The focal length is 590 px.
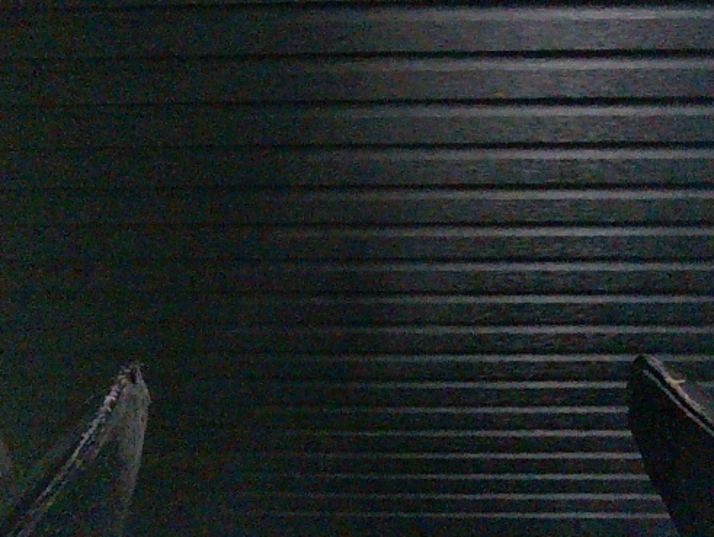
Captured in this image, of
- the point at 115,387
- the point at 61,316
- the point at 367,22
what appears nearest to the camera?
the point at 115,387

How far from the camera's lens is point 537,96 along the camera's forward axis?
0.287 m

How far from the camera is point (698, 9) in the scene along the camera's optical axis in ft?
0.876

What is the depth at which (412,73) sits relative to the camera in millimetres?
276

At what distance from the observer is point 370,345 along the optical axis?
35.8cm

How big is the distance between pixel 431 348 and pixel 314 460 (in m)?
0.119

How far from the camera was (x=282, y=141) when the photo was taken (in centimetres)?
29.2

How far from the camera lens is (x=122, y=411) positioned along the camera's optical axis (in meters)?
0.087

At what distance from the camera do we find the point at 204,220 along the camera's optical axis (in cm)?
31.5

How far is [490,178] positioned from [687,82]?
0.326 ft

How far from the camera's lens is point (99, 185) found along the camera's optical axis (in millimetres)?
301

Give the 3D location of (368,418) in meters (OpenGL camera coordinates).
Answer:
(0.007, -0.098, -0.385)

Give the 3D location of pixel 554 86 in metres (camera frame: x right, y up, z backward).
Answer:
(0.094, 0.087, -0.284)

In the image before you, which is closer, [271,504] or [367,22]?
[367,22]

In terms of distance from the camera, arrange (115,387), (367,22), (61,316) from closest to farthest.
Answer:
1. (115,387)
2. (367,22)
3. (61,316)

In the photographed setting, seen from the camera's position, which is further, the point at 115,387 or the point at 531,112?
the point at 531,112

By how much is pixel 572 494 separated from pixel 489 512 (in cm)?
5.9

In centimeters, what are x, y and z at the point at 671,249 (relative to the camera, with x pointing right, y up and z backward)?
(17.3, 1.1, -33.2)

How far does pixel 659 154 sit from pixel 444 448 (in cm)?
22.7

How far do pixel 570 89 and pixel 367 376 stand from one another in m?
0.200

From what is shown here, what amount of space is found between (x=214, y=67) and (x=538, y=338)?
240 millimetres

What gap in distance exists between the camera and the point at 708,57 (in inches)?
10.90

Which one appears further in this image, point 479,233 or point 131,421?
point 479,233
